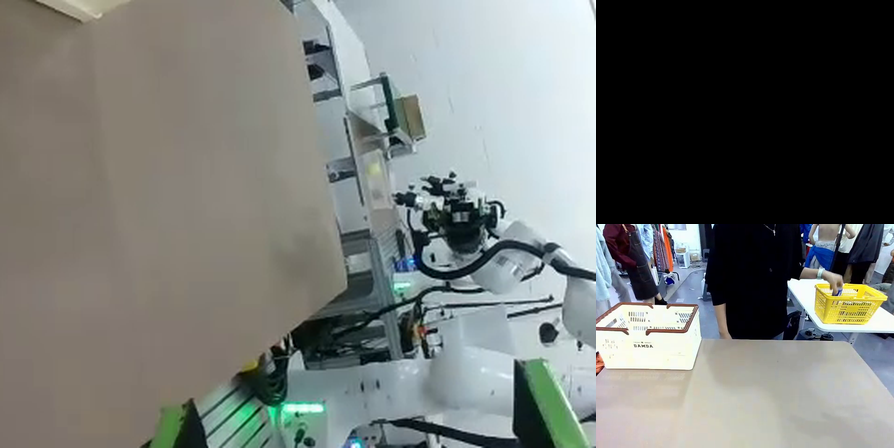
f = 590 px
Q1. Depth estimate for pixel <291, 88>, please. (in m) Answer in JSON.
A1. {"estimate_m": 1.08}

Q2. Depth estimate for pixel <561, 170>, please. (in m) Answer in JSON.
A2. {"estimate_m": 3.99}

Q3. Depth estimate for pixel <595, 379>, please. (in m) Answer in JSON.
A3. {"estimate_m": 0.89}

